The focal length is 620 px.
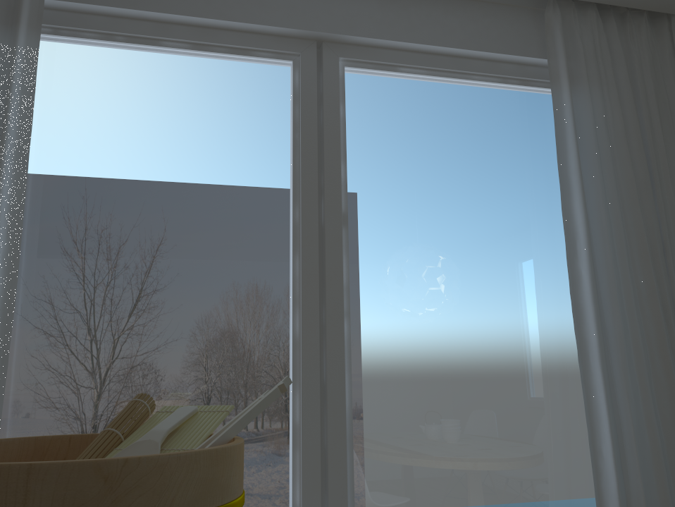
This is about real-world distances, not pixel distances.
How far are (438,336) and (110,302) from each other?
3.81 feet

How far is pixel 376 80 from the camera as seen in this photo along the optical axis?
8.16 ft

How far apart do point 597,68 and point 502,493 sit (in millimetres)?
1716

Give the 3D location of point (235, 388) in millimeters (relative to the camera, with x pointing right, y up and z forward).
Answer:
(-340, -450, 2114)

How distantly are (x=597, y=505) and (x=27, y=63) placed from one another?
2436 millimetres

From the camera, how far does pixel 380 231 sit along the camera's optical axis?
7.73ft

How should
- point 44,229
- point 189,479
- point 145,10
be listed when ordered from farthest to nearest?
1. point 145,10
2. point 44,229
3. point 189,479

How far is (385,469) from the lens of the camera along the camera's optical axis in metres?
2.18

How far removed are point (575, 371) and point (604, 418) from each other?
0.24m

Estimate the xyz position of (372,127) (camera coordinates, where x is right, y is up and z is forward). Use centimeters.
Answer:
(14, 50, 244)

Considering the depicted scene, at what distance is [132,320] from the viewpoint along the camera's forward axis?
207cm

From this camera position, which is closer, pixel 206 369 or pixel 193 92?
pixel 206 369

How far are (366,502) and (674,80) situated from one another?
2.16m

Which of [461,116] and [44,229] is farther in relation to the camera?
[461,116]

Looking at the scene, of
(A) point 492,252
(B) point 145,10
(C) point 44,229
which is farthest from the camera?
(A) point 492,252

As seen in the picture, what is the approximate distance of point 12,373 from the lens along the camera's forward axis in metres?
1.96

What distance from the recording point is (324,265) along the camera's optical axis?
2.26 m

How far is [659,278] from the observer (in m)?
2.39

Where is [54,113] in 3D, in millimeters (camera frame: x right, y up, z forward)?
(-986, 486, 2145)

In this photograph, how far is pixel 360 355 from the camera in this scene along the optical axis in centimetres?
224

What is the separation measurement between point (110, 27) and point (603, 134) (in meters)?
1.95

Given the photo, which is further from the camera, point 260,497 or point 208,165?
point 208,165

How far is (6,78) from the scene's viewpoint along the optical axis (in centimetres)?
200
